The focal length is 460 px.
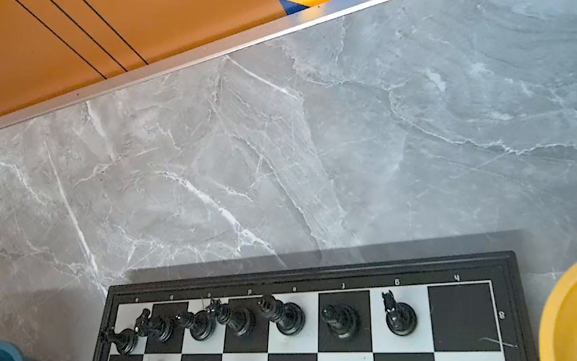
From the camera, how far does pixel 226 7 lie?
0.504m

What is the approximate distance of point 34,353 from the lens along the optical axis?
439 mm

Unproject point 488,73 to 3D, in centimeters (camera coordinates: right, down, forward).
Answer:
(15.2, -7.8, 35.5)

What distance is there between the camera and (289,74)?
0.443 meters

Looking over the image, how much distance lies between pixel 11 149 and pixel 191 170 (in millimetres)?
322

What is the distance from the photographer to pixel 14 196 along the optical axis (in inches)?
22.02

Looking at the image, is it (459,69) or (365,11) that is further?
(365,11)

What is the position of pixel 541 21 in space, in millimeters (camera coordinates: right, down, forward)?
(193, -115, 353)

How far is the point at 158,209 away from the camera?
447mm

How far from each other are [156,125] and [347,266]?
0.280m

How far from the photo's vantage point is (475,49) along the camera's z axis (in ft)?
1.206

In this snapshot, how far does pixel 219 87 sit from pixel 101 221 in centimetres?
17.8

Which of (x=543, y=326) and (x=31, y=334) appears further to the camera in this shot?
(x=31, y=334)

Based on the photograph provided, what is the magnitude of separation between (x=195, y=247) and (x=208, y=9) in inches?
10.04

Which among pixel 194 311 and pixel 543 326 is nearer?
pixel 543 326

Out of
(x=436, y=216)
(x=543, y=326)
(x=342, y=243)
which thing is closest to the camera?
(x=543, y=326)

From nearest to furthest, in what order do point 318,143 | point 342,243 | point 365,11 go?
point 342,243 → point 318,143 → point 365,11

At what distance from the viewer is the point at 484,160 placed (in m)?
0.331

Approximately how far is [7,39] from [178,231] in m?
0.356

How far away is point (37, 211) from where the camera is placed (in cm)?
52.7

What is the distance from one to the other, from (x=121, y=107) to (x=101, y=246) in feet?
0.539

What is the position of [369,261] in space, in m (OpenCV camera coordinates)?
(0.056, 0.052, 0.338)

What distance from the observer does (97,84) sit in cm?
58.4
